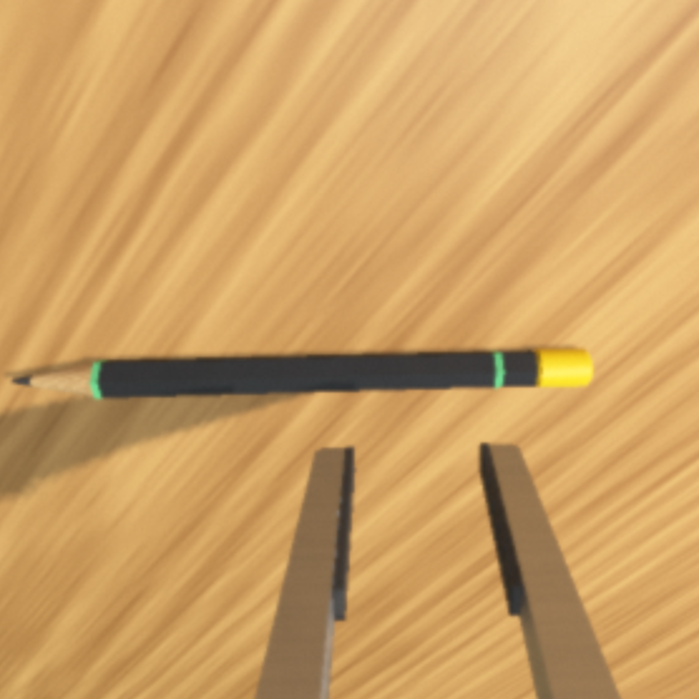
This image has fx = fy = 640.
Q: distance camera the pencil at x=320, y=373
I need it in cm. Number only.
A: 16
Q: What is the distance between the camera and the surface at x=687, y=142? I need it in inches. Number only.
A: 5
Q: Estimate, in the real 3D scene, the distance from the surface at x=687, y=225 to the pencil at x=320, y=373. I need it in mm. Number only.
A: 95
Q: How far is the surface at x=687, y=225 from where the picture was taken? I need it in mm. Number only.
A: 144
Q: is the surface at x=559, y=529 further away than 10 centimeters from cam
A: Yes
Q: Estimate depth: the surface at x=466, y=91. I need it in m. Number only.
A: 0.13
